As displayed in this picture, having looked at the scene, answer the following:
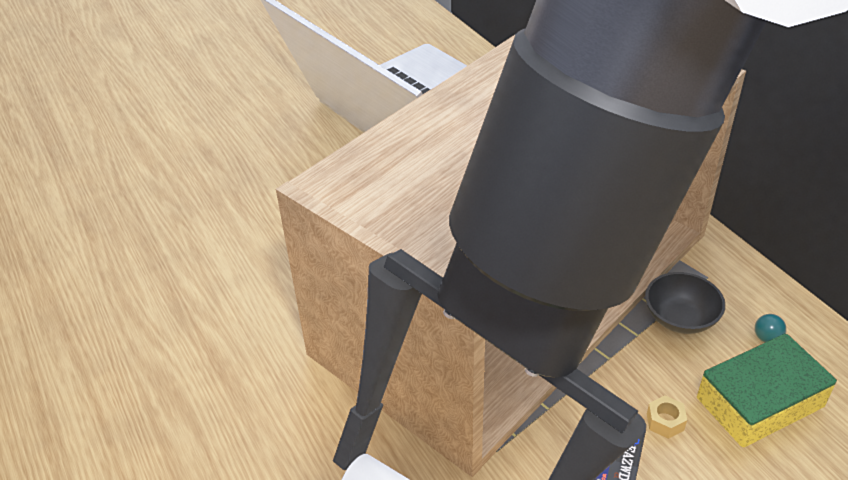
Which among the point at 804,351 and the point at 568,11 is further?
the point at 804,351

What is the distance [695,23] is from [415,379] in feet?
1.906

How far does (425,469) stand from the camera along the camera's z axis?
79.6cm

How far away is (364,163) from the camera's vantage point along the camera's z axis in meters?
0.774

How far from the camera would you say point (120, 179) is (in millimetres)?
1123

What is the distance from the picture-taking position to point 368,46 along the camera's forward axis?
1347mm

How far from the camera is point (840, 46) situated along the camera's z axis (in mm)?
1161

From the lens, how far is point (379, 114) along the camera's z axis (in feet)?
3.490

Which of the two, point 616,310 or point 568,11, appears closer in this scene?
point 568,11

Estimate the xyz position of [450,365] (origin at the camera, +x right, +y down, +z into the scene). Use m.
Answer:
(0.021, 0.101, 0.706)

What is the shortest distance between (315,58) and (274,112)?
15.4 cm

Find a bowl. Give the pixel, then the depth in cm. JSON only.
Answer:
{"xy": [685, 302], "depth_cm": 92.9}

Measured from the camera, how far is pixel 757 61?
1.296 metres

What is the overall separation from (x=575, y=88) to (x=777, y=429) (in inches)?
27.00

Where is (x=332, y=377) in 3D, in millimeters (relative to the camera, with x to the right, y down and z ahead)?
(-91, 137, 877)

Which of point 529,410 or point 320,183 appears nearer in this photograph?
point 320,183

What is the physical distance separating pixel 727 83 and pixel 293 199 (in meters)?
0.543

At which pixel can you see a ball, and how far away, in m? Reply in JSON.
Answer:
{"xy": [769, 327], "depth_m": 0.872}

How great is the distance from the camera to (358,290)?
2.447ft
